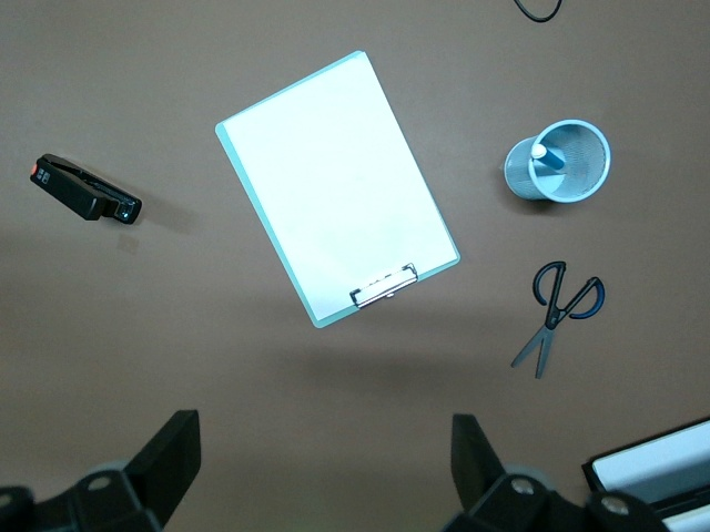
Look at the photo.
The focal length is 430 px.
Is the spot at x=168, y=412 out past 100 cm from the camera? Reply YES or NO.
NO.
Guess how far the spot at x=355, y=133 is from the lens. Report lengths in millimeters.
~567 mm.
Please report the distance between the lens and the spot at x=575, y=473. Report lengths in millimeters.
~606 mm.
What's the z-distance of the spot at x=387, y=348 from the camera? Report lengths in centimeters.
~59.8 cm.
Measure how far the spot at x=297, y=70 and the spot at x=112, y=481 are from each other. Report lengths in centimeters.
~55.3 cm.
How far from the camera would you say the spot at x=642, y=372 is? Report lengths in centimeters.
~58.8 cm.
